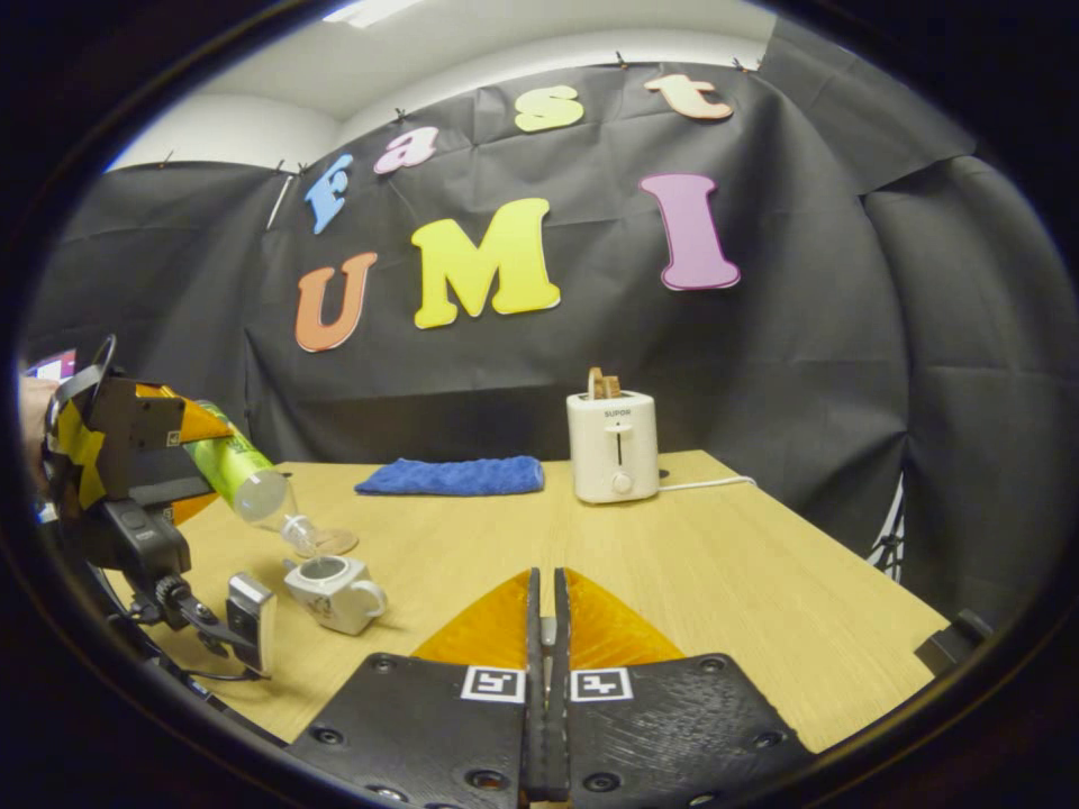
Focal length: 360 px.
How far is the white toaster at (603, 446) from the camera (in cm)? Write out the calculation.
True size ≈ 12.3 cm
Opposite edges: (570, 449), (656, 442)
Apparent size = √((656 − 570)² + (449 − 442)²) = 86 px
Distance = focal length × true size ÷ apparent size = 360 × 12.3 ÷ 86 = 51.5 cm
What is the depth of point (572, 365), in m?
0.72
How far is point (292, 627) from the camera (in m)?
0.19
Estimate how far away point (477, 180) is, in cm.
74.7
